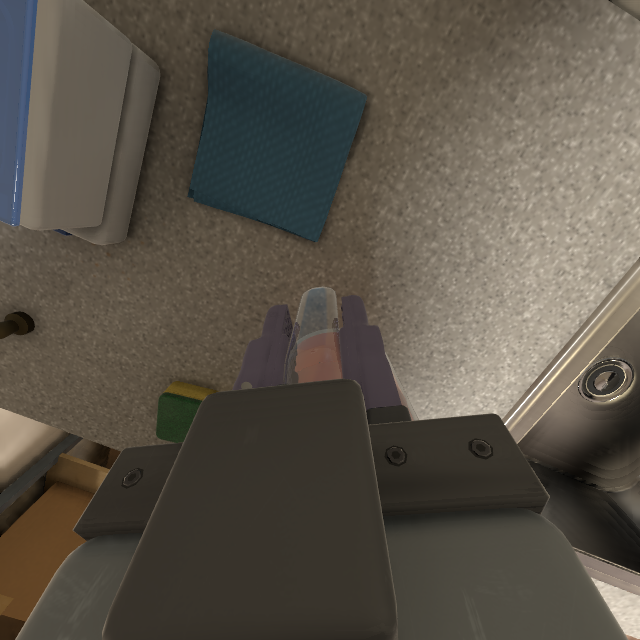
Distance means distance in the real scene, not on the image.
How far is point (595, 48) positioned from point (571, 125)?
0.05 meters

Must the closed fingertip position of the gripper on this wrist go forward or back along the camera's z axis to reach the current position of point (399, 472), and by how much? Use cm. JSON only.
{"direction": "back", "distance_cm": 9.7}

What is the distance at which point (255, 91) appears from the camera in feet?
0.79

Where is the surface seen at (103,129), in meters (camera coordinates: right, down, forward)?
(-0.159, -0.140, 0.216)

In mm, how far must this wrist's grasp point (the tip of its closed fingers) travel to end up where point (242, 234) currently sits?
179

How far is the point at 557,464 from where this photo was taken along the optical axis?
590 millimetres

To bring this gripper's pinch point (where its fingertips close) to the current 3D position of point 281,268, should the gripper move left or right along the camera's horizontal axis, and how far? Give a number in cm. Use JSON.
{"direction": "left", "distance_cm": 3.9}

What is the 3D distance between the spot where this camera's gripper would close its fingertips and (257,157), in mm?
191

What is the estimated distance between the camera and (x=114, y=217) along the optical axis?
0.27m

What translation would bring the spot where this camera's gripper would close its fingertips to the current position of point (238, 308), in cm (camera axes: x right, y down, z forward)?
(-8.8, -1.4, 16.4)

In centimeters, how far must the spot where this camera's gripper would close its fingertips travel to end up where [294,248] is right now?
15.9

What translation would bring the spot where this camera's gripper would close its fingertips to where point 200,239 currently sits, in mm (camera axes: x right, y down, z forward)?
(-120, -83, 140)

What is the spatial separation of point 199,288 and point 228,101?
0.17 metres

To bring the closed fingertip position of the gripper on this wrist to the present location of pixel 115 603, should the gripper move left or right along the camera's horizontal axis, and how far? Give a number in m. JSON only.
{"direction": "left", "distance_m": 0.021}

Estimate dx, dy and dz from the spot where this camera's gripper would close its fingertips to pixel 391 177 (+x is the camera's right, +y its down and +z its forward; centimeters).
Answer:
(6.7, -13.2, 11.3)

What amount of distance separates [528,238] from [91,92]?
1.215 ft

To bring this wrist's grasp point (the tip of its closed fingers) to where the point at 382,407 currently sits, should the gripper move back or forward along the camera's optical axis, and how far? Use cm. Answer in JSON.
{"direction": "back", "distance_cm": 7.3}

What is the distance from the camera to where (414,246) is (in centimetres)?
29.2

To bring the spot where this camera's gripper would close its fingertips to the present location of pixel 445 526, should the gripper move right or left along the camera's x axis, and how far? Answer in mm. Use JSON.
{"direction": "right", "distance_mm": 23}

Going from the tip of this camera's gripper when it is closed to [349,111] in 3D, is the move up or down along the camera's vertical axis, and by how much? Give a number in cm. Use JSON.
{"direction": "up", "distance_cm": 17.4}
